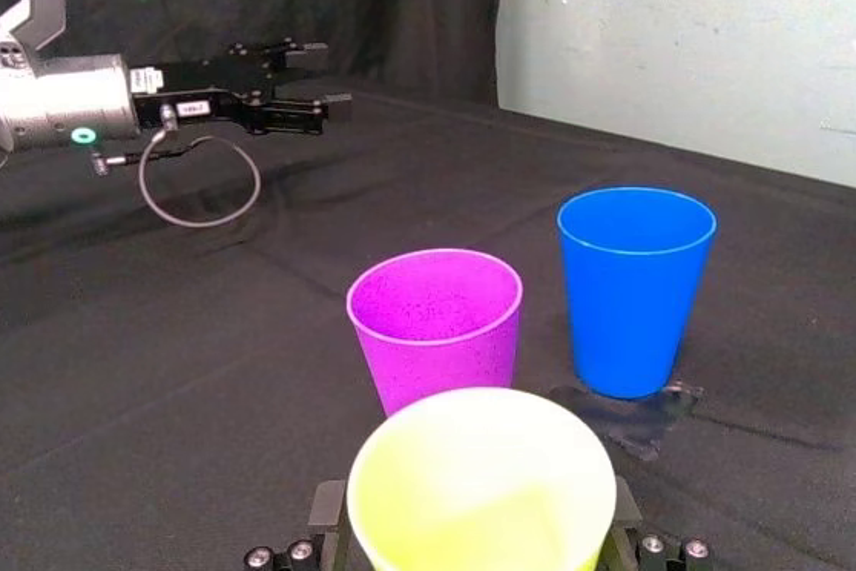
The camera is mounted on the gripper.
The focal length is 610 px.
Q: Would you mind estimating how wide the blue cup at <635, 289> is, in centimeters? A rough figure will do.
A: ~5cm
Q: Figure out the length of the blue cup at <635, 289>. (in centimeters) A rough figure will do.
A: ~10cm
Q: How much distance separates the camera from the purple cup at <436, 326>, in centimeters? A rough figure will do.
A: ~26cm
